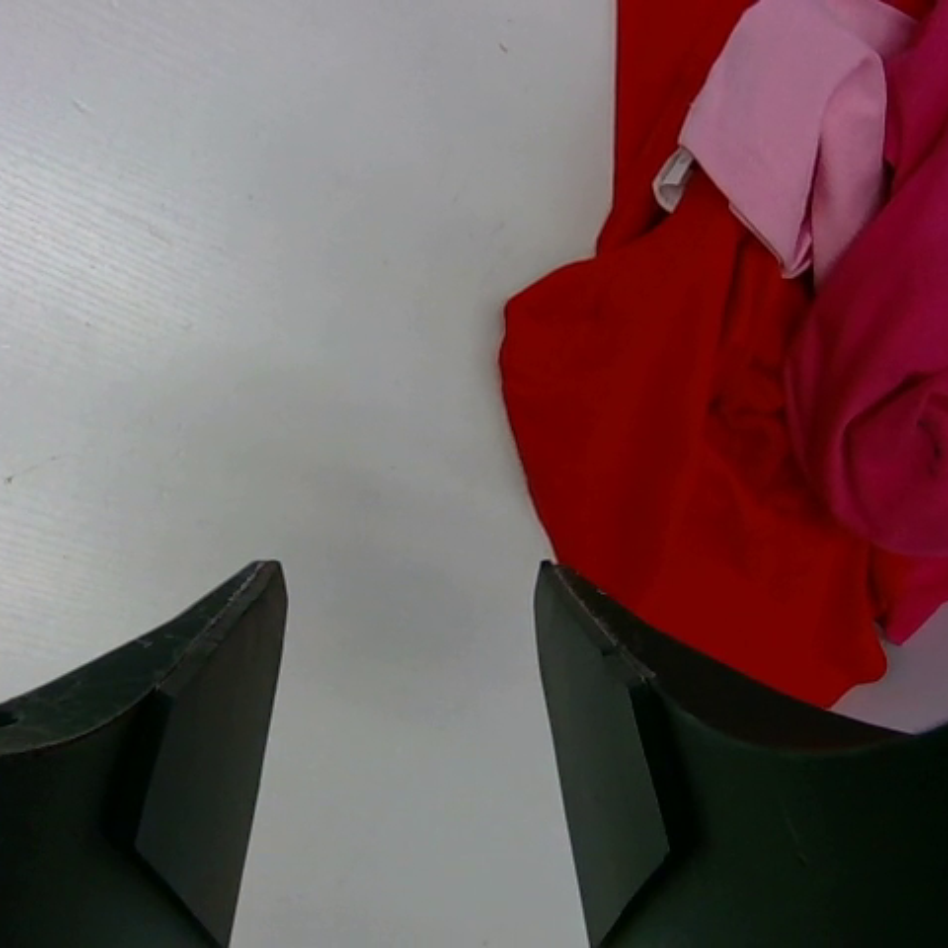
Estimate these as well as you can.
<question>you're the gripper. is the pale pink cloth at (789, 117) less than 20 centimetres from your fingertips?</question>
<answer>No</answer>
